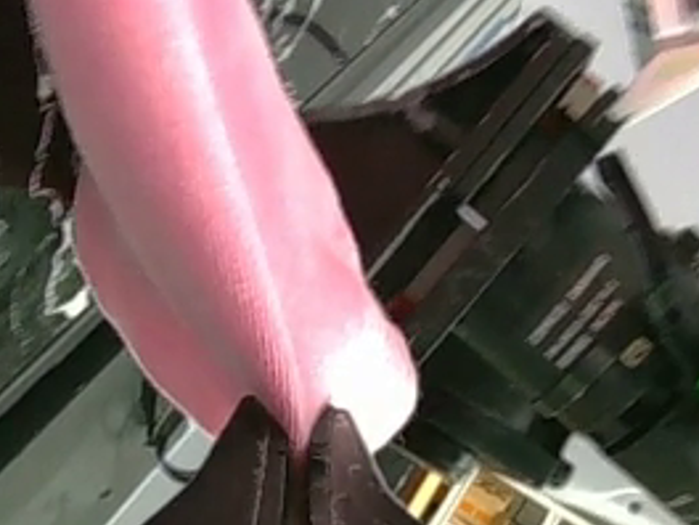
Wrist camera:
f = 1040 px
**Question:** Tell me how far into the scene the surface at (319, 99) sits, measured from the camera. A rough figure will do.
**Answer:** About 17 in.

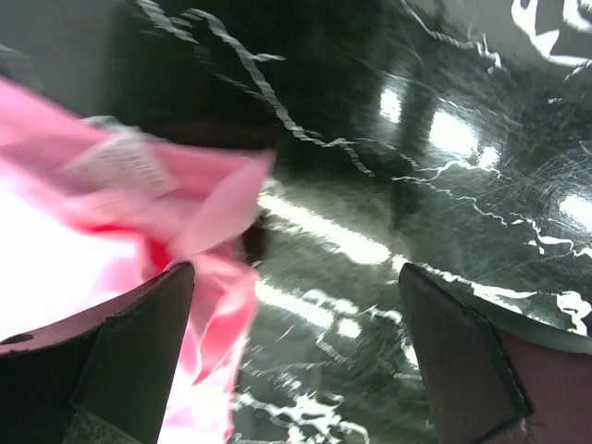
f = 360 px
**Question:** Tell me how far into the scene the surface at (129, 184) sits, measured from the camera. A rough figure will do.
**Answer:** About 6 in.

